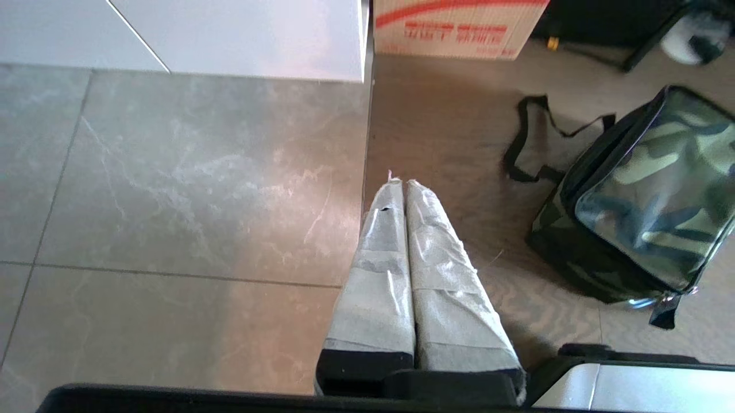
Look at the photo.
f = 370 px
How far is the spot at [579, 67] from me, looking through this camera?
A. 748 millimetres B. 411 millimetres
A. 748 millimetres

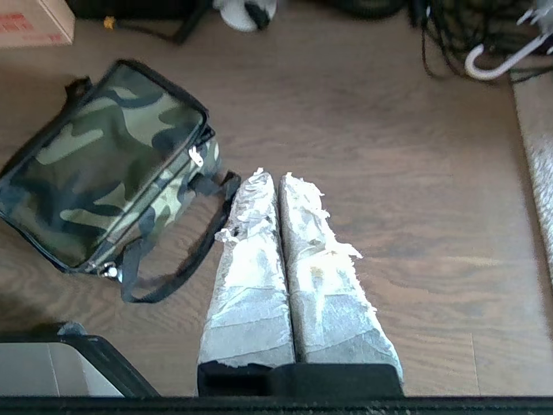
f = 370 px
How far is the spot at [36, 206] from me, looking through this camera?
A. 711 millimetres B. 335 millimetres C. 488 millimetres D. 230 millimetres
C. 488 millimetres

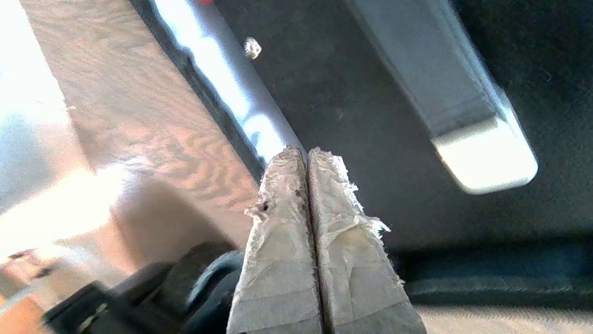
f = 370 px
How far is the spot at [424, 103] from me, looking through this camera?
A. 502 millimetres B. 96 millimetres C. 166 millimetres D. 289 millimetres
D. 289 millimetres

